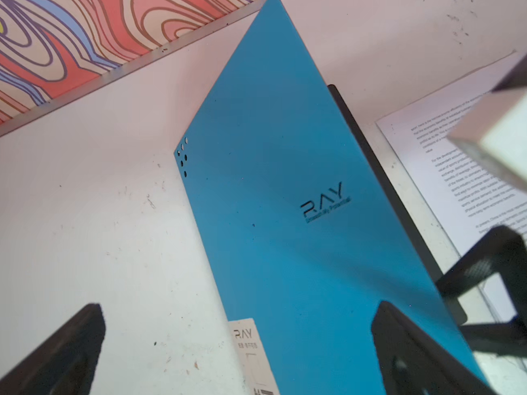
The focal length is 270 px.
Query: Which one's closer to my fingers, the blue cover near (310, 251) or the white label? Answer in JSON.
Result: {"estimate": "blue cover"}
